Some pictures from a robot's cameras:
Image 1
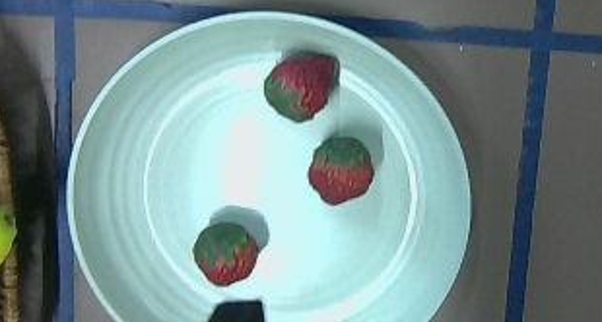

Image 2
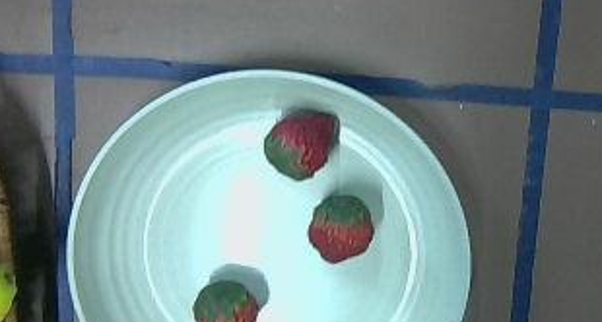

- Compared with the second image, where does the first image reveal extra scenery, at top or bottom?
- Bottom
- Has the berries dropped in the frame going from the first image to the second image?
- Yes
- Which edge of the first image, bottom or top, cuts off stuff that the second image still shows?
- Top
